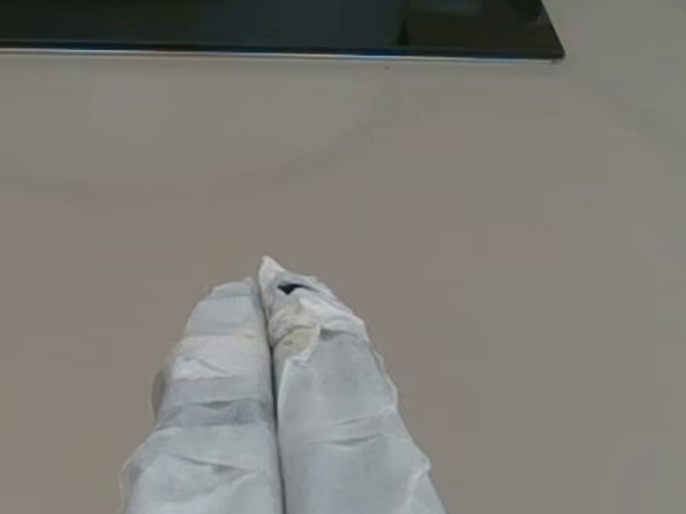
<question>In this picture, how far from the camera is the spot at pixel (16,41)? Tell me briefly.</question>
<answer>40.3 centimeters.</answer>
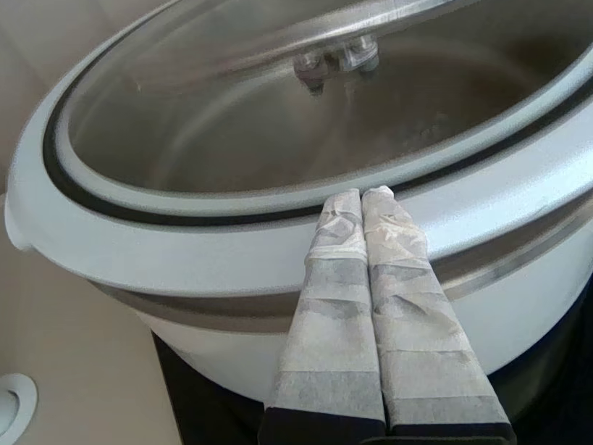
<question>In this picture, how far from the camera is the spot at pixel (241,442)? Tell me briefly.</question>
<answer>24.9 centimeters.</answer>
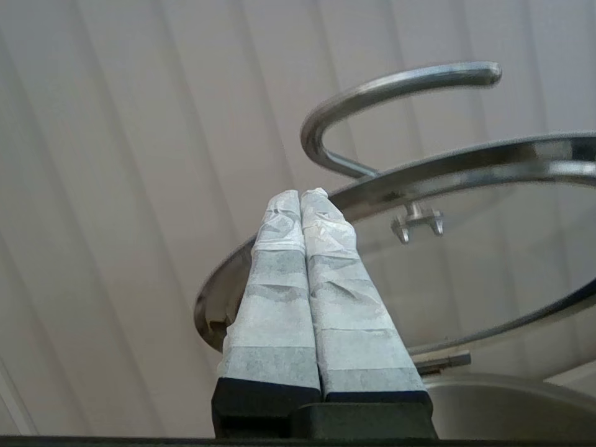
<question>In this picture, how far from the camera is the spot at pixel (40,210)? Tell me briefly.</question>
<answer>38.0 centimeters.</answer>
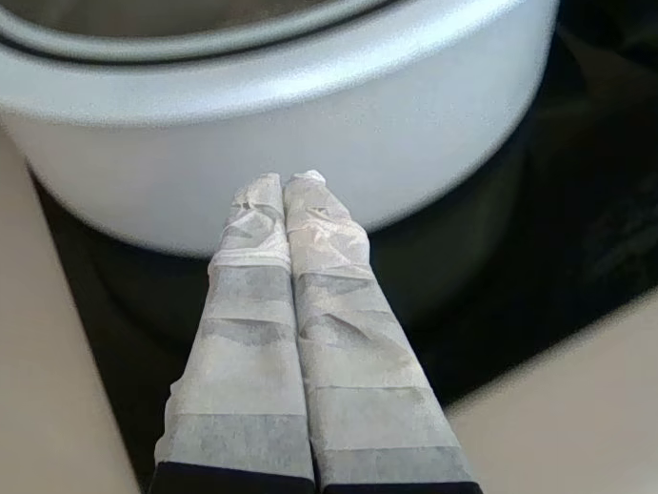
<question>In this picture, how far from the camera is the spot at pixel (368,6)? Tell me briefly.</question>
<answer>22.9 centimeters.</answer>
